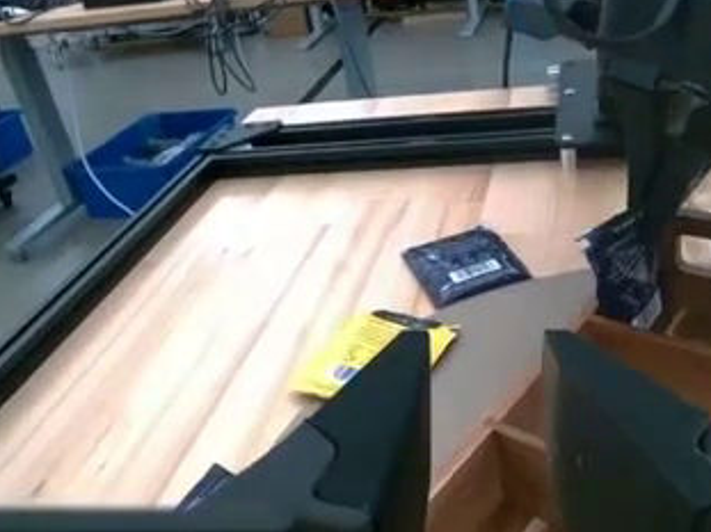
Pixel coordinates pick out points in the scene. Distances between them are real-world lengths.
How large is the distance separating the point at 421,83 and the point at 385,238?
2753mm

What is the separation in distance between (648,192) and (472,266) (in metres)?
0.15

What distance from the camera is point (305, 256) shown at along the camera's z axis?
518mm

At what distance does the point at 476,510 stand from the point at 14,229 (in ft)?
9.60

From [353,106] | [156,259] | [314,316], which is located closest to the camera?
[314,316]

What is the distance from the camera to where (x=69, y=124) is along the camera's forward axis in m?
3.39

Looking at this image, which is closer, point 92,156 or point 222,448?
point 222,448

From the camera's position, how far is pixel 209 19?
73.92 inches

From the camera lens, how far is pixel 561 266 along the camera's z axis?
1.471 feet

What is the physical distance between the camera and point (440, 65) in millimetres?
3333

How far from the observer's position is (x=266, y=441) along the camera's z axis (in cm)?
36.6

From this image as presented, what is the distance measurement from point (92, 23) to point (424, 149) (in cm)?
174.0

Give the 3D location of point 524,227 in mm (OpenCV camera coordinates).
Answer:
(116, -27, 496)

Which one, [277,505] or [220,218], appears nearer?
[277,505]

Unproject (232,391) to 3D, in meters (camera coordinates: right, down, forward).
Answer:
(-0.065, 0.067, 0.405)

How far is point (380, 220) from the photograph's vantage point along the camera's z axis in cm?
54.5

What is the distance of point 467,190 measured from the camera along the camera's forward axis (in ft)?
1.84

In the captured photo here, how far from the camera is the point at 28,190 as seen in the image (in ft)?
10.39

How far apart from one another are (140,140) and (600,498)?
3.10m

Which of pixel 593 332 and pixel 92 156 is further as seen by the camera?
pixel 92 156

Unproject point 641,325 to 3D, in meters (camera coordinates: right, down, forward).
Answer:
(0.134, 0.028, 0.338)

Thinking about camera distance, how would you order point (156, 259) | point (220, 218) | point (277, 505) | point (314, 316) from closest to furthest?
point (277, 505), point (314, 316), point (156, 259), point (220, 218)

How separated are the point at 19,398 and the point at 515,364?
0.915ft
